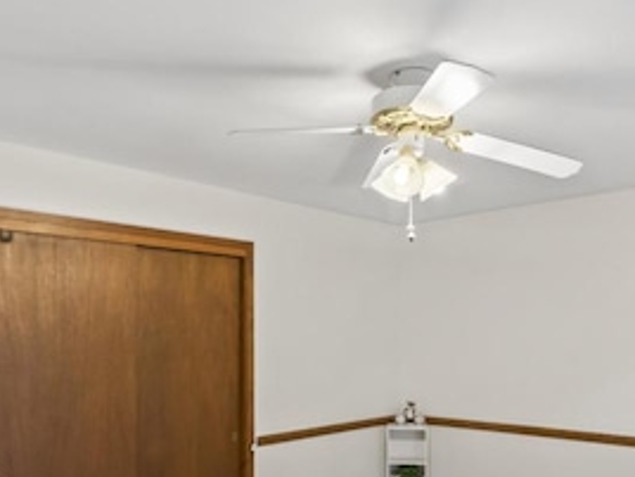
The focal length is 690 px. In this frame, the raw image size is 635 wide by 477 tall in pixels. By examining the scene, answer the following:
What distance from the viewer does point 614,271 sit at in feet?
13.8

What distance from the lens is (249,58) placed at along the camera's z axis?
2.29m

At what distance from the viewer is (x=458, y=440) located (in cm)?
486

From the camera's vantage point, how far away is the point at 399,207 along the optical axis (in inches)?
187

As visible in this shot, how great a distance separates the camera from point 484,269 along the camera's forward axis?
4.87 m

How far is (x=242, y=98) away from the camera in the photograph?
8.72 ft

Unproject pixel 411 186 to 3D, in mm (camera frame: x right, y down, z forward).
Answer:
(335, -176, 2467)

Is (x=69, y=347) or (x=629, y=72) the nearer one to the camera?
(x=629, y=72)

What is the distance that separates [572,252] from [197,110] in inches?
107

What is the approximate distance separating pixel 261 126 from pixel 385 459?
3.04 metres

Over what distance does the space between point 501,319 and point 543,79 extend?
2580 mm

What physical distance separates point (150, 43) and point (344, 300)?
9.80 feet

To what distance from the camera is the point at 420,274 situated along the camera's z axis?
526cm

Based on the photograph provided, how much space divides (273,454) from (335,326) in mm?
1012

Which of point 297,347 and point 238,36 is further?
point 297,347

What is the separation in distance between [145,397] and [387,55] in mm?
2328

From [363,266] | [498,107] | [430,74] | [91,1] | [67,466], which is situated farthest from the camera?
[363,266]

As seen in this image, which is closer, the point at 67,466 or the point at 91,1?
the point at 91,1

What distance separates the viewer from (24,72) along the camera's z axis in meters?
2.44

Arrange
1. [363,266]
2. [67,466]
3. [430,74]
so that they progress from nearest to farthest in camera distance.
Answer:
[430,74]
[67,466]
[363,266]

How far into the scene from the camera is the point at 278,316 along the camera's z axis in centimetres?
443

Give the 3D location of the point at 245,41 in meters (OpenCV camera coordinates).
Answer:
(-0.22, -0.59, 2.18)

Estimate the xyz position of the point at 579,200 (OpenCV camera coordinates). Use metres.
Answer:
(1.68, -0.23, 4.42)
